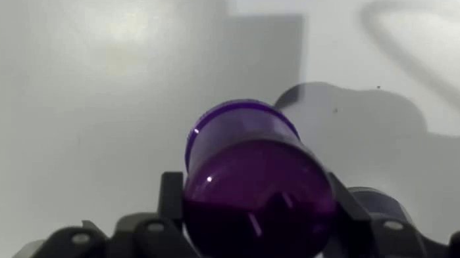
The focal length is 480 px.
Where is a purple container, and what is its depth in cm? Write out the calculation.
Position in the image: (257, 212)
Endpoints: (183, 190), (333, 190)
Size in pixels = 333 - 183 = 150 px
True size ≈ 4.2 cm
Depth = focal length · true size / size in pixels = 480 · 4.2 / 150 = 13.4 cm
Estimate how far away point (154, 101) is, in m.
0.275
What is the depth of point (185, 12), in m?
0.259
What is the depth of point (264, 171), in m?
0.134
